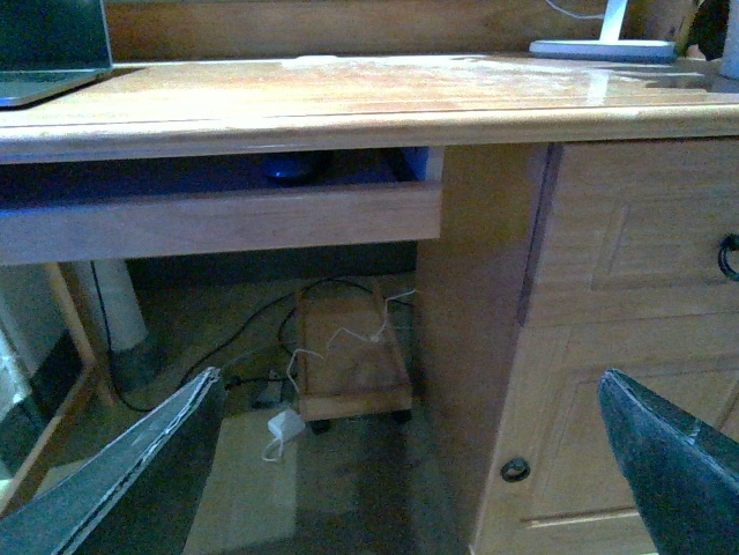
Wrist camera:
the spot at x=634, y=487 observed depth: 90 mm.
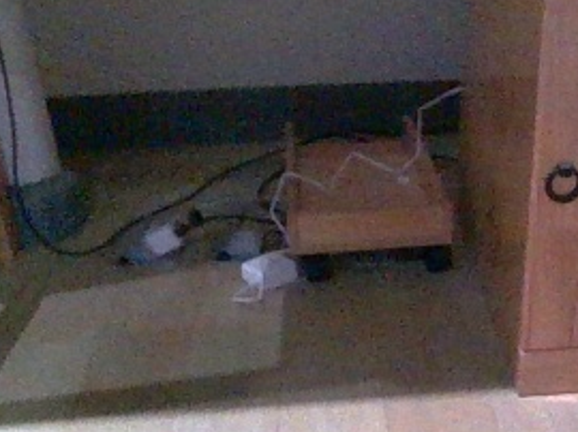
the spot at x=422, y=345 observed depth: 1132 mm.
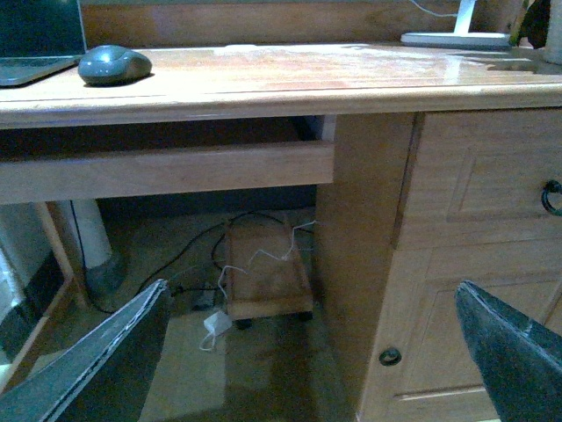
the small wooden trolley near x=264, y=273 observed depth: 1087 mm.
